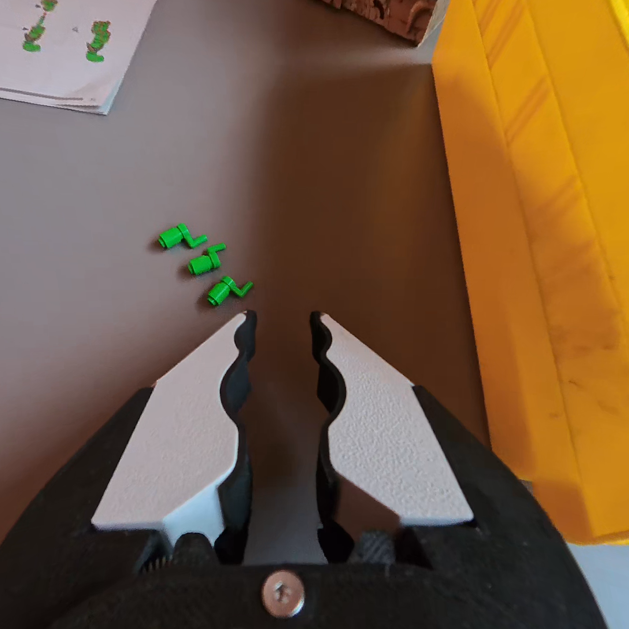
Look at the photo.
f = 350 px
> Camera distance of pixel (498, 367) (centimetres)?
It's 15.6 cm away.
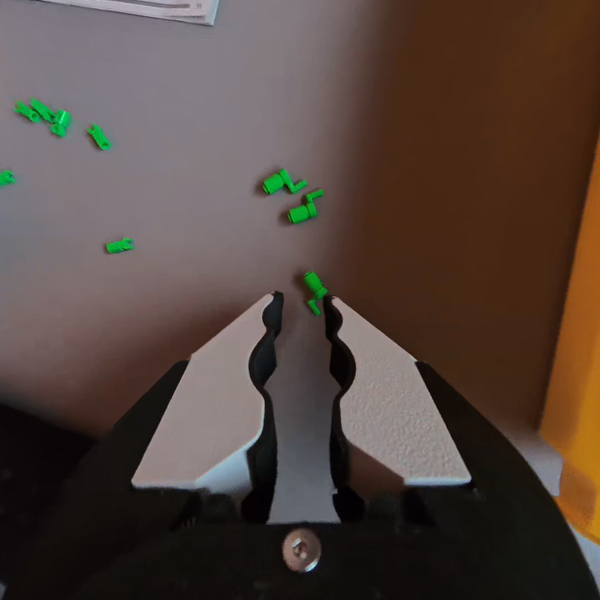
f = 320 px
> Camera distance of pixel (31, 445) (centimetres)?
It's 18.2 cm away.
